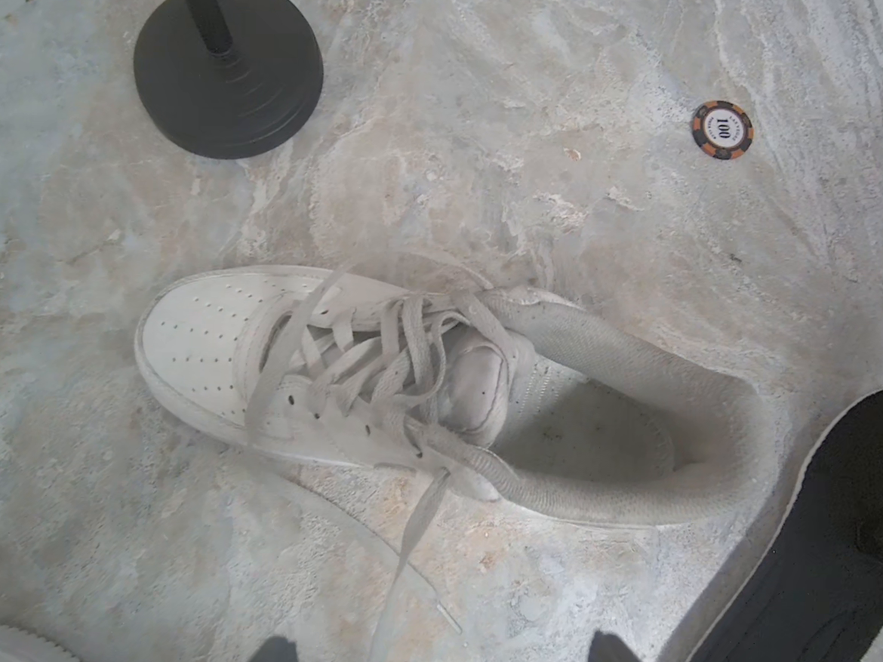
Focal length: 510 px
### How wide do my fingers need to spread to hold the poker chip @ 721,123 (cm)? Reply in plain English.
Around 4.1 cm, I'd say.

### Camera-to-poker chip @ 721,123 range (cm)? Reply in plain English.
About 33.2 cm.

